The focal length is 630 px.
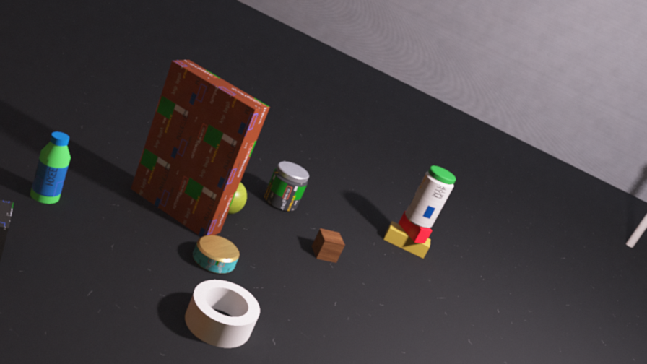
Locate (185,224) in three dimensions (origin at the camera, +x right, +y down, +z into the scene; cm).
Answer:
(-28.5, 8.9, 130.9)

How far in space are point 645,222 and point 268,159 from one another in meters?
1.54

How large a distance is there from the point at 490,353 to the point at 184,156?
30.05 inches

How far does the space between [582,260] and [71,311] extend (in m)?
1.69

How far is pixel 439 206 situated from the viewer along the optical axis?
157.0cm

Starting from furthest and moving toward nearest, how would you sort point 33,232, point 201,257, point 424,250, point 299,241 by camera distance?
point 424,250 → point 299,241 → point 201,257 → point 33,232

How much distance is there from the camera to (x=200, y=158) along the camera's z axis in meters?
1.26

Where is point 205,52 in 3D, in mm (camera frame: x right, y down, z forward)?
(-462, -507, 2482)

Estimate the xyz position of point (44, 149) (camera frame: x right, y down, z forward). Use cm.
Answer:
(-50.8, -5.8, 115.5)

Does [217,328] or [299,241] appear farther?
[299,241]

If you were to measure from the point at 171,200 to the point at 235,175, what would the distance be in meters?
0.16

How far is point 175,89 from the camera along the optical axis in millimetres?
1252

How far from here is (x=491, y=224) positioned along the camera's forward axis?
2059 mm

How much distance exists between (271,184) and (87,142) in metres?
0.43

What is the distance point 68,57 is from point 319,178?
82.3 cm

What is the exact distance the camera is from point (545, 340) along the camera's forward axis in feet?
4.93

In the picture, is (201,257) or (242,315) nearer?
(242,315)

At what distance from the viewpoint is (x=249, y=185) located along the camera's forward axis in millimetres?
1596

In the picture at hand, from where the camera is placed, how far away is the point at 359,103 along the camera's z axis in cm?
273.5

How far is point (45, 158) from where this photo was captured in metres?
1.15

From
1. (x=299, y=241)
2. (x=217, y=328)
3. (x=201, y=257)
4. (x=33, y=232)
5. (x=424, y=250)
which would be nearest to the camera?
(x=217, y=328)

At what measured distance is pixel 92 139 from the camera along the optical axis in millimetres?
1480

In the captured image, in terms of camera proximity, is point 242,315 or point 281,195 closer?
point 242,315
